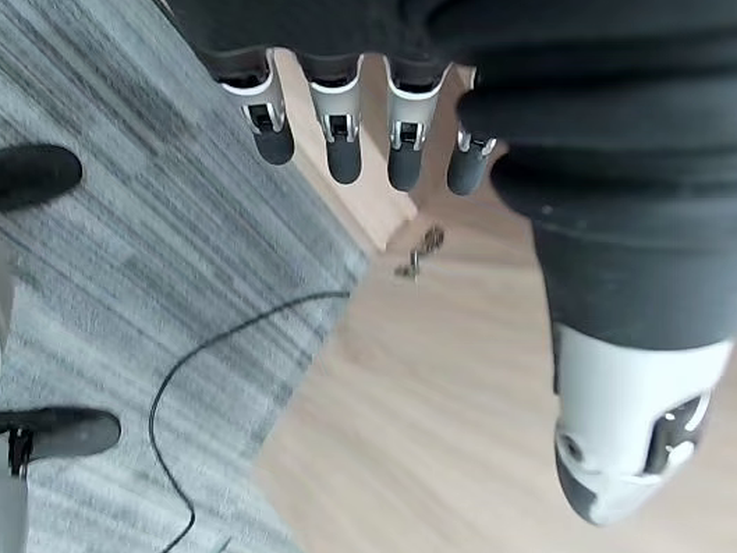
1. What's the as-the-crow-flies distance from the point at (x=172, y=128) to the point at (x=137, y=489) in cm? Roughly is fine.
52 cm
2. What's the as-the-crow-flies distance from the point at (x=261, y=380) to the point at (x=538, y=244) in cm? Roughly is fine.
71 cm
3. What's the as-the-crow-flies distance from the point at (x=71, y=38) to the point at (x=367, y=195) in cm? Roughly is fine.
43 cm
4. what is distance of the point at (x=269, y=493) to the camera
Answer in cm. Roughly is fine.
63 cm
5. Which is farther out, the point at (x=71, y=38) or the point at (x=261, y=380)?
the point at (x=261, y=380)
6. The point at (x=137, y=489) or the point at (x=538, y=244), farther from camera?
the point at (x=137, y=489)
